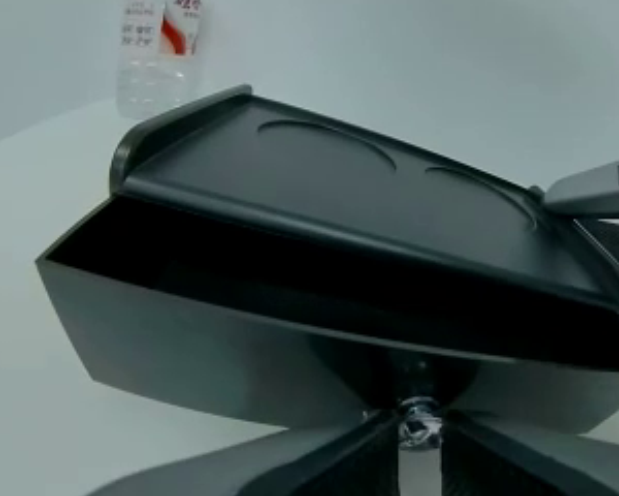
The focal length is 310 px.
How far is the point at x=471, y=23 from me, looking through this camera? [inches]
Approx. 11.6in.

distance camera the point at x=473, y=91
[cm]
Approx. 33.7cm.

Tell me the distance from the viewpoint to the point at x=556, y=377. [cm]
Approx. 9.0cm.

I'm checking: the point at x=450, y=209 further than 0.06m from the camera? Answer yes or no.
Yes.

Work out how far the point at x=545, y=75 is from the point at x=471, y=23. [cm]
Approx. 12.0cm.

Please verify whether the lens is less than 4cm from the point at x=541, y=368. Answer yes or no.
No.

